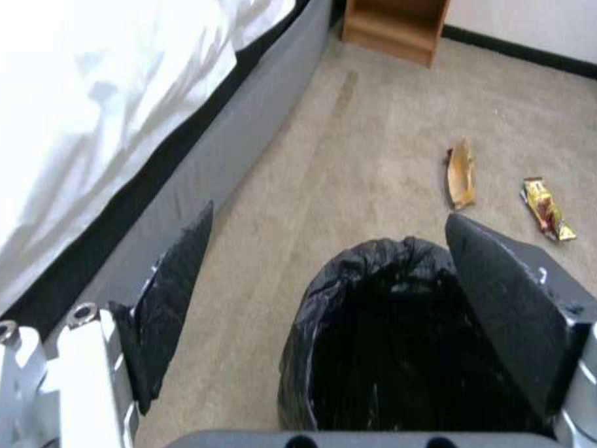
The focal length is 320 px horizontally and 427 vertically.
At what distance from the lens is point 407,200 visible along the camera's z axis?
86.8 cm

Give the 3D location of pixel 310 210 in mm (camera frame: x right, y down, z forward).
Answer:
(31, -27, 821)

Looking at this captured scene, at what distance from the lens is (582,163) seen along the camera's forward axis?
1.050m

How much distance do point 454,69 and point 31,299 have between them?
1498 millimetres

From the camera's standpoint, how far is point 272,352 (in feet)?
1.986

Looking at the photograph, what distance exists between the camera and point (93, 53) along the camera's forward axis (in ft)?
1.006

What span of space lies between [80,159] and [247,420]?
1.265ft

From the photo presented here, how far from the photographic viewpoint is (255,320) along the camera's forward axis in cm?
64.1

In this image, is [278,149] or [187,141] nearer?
[187,141]

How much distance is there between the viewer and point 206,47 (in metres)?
0.474

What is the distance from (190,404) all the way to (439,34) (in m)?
1.345

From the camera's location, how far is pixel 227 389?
1.845ft

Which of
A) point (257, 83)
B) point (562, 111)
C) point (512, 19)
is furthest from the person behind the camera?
point (512, 19)

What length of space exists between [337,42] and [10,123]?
130.4 centimetres

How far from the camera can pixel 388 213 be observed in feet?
2.731

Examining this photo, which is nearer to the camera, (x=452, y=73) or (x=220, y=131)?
(x=220, y=131)

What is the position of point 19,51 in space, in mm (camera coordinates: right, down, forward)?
(-215, -100, 249)

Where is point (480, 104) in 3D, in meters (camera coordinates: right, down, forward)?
(0.698, -0.345, 1.210)

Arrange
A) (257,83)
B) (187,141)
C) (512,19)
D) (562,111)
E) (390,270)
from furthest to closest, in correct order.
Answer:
(512,19) > (562,111) > (257,83) > (187,141) > (390,270)

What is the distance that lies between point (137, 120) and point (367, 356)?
0.391 metres

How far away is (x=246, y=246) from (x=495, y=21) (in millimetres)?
1470

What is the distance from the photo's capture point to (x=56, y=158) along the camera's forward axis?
0.978 ft
